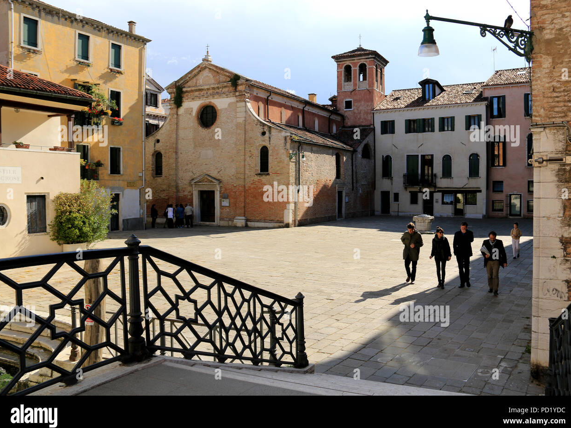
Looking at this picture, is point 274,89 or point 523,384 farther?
point 274,89

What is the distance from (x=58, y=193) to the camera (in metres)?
17.7

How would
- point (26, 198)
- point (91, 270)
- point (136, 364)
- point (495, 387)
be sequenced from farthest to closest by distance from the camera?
point (26, 198) → point (91, 270) → point (495, 387) → point (136, 364)

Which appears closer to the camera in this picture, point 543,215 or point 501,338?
point 543,215

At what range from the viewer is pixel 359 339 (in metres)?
8.17

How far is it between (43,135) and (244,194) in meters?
13.5

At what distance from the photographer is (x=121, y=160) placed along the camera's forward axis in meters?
26.9

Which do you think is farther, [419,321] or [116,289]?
[116,289]

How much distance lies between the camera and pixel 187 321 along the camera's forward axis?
4.55 metres

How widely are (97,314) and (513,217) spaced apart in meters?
36.4

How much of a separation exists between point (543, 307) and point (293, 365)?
13.1 feet

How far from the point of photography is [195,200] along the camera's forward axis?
32.4 m

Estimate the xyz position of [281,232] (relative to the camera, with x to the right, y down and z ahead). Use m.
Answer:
(-0.21, 1.08, 26.39)

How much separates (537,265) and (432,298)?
417cm

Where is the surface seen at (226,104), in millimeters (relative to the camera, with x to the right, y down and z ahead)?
(-3996, -7477, 31022)

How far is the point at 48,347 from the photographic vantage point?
9.39 m

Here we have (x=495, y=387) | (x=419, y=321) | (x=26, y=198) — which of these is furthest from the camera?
(x=26, y=198)

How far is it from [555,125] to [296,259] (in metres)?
11.0

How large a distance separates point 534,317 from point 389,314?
313 centimetres

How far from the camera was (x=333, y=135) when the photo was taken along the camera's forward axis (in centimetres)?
4025

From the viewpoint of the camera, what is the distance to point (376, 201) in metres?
41.9

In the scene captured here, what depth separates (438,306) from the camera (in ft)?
33.4

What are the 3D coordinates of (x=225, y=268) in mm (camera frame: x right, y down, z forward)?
(-1945, 1772, 14848)
